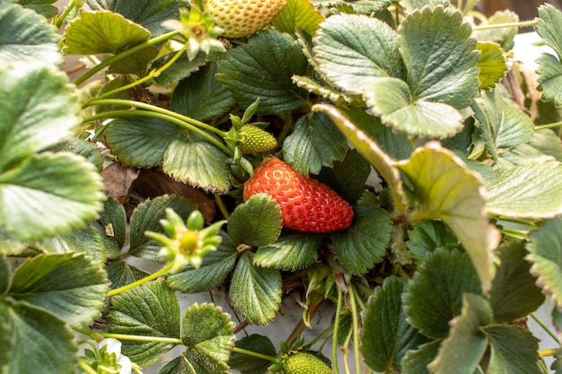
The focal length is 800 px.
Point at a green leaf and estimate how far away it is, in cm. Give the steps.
Location: (454, 203)
Edges: (420, 149), (490, 285)
Apparent span = √((490 − 420)² + (285 − 149)²) = 153 px
Physical span ≈ 5.2 cm
Distance from the camera = focal length × physical span / apparent span = 800 × 5.2 / 153 = 27.2 cm
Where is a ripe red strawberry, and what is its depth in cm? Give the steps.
Location: (300, 198)
Edges: (254, 172), (348, 225)
Apparent span = √((348 − 254)² + (225 − 172)²) = 108 px
Physical span ≈ 4.3 cm
Distance from the camera = focal length × physical span / apparent span = 800 × 4.3 / 108 = 31.9 cm
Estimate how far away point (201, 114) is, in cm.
33.9
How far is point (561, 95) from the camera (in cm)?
34.9
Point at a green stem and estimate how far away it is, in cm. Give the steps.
Location: (124, 56)
Edges: (74, 82), (179, 30)
Apparent span = √((179 − 74)² + (82 − 30)²) = 117 px
Physical span ≈ 4.8 cm
Distance from the camera = focal length × physical span / apparent span = 800 × 4.8 / 117 = 32.8 cm
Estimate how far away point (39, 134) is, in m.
0.261
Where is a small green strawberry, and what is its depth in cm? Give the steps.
Location: (255, 140)
Edges: (238, 134), (276, 144)
Apparent span = √((276 − 238)² + (144 − 134)²) = 39 px
Physical span ≈ 1.6 cm
Distance from the camera = focal length × physical span / apparent span = 800 × 1.6 / 39 = 32.8 cm
